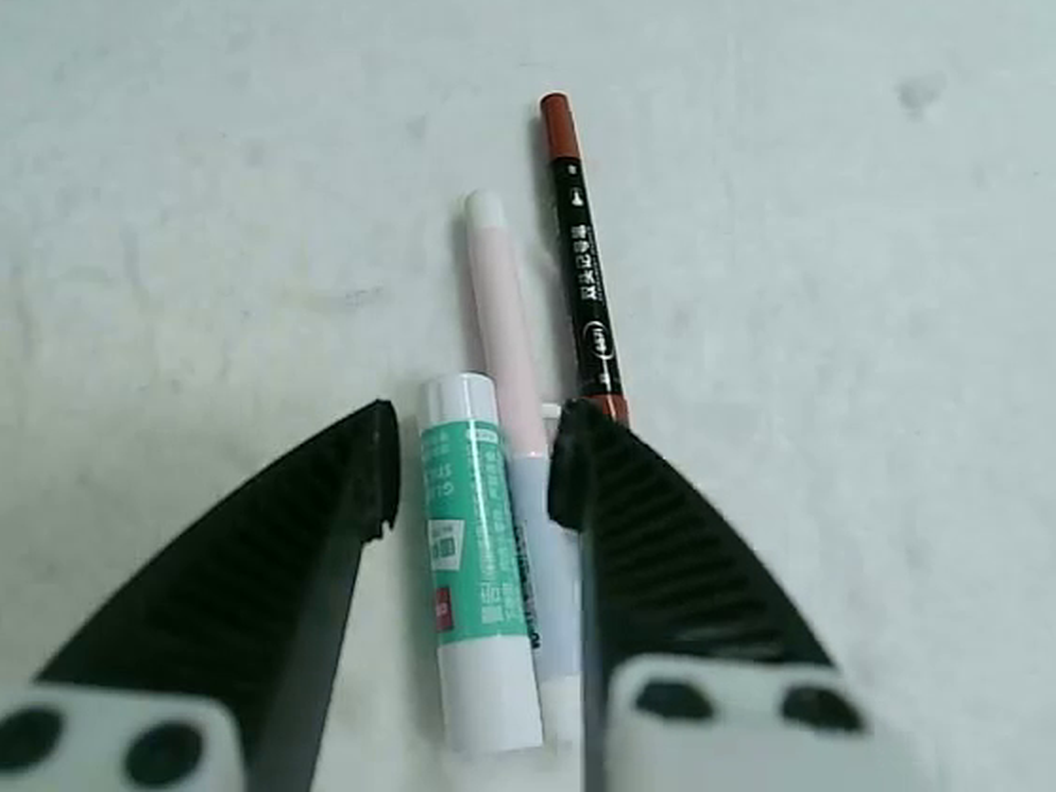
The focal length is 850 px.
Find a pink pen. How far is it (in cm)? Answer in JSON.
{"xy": [499, 303], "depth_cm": 26.5}
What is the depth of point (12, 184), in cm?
27.0
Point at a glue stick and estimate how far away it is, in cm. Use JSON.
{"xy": [467, 566], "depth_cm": 21.5}
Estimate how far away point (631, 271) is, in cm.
28.8
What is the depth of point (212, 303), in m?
0.26
